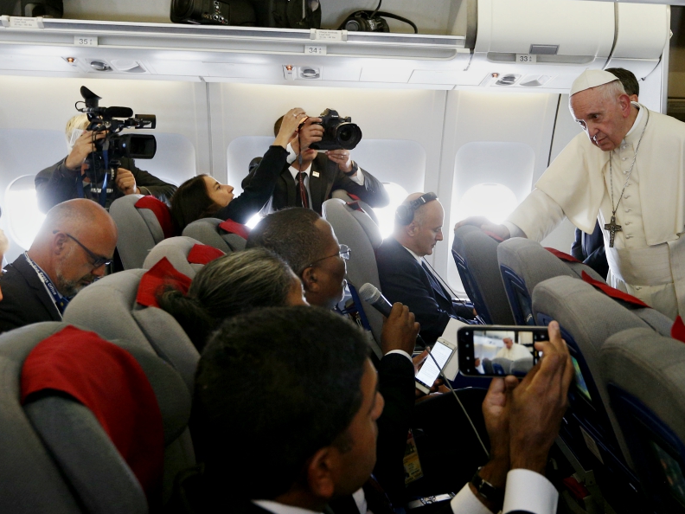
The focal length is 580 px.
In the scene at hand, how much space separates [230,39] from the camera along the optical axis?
4464 millimetres

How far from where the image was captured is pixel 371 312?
287 cm

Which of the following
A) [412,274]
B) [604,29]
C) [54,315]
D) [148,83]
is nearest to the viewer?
[54,315]

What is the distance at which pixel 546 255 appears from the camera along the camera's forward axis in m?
1.77

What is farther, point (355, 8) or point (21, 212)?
point (21, 212)

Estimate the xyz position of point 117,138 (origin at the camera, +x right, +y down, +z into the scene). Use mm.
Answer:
(-1410, -739, 3621)

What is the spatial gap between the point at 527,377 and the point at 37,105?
6.07 m

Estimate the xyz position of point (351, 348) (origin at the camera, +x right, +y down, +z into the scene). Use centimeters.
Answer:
(2, 15, 97)

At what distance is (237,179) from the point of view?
622 centimetres

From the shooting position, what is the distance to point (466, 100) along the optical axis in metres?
6.07

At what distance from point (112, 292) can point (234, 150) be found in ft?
16.6

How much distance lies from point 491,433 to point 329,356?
0.55 metres

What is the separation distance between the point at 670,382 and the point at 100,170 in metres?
3.53

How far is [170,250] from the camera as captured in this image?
6.10 feet

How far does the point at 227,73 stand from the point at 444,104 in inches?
89.9

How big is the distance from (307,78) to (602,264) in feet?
9.45

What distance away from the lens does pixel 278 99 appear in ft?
19.6

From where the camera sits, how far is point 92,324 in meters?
1.20

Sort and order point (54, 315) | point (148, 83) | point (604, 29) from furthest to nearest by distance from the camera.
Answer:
point (148, 83)
point (604, 29)
point (54, 315)

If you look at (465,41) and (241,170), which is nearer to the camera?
(465,41)

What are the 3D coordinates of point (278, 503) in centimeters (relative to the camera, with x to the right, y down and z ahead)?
(-10, 39, 92)

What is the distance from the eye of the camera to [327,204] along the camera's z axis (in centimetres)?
315

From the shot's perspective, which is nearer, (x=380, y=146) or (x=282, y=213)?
(x=282, y=213)
